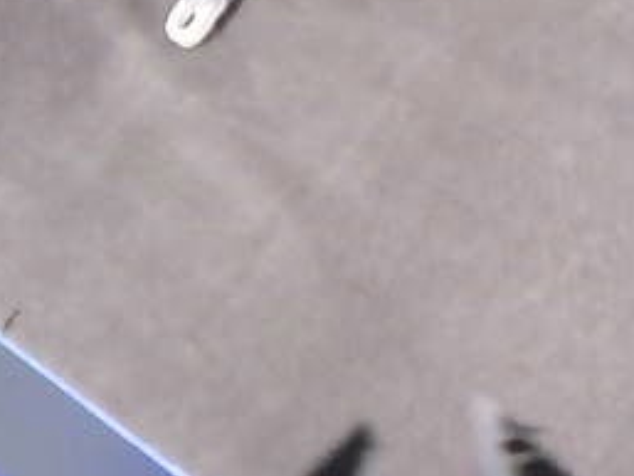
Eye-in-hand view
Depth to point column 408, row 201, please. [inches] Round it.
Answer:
Roughly 15 in
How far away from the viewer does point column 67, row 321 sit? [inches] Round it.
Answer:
Roughly 17 in
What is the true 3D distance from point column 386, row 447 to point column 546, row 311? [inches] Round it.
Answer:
Roughly 3 in
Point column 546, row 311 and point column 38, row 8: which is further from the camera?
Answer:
Point column 38, row 8
